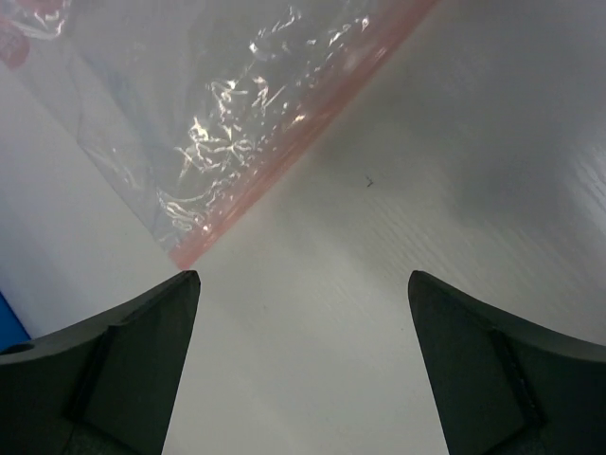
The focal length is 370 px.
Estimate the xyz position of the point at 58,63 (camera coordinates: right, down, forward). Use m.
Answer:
(-0.177, -0.120, 0.262)

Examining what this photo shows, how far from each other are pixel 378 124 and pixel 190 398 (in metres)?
0.299

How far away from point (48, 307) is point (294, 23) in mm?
417

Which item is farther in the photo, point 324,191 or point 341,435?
point 341,435

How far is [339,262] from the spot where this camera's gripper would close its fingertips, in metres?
0.066

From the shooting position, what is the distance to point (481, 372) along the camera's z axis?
8.9cm

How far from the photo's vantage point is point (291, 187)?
0.685 feet

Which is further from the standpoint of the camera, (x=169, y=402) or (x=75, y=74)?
(x=75, y=74)

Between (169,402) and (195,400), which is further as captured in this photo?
(195,400)

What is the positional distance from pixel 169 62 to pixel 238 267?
13.3 centimetres

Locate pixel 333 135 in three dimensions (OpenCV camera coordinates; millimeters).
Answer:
(13, -48, 186)

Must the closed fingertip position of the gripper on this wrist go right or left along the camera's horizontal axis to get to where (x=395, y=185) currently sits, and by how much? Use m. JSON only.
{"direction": "right", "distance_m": 0.045}

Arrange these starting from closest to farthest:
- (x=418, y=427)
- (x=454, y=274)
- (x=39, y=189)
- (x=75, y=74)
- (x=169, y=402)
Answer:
1. (x=169, y=402)
2. (x=454, y=274)
3. (x=418, y=427)
4. (x=75, y=74)
5. (x=39, y=189)

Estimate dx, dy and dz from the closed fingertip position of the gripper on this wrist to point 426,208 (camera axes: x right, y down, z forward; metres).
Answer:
(0.059, -0.031, 0.028)

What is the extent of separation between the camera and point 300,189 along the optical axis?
0.206 meters

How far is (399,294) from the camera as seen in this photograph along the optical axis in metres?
0.201

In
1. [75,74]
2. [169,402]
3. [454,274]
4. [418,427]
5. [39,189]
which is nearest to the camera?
[169,402]

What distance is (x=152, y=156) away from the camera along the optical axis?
0.250m

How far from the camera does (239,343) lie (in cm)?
28.0

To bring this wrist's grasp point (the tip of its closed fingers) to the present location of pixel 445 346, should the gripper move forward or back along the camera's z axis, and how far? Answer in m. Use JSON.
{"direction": "back", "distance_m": 0.036}

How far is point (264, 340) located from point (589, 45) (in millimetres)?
236

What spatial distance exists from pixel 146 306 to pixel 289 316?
14.9cm

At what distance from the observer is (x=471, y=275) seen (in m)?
0.179

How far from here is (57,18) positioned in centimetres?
24.6

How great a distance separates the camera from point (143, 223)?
0.921 feet

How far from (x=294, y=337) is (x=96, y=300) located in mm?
225

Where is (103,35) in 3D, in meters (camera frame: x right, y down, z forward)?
(-0.129, -0.124, 0.232)
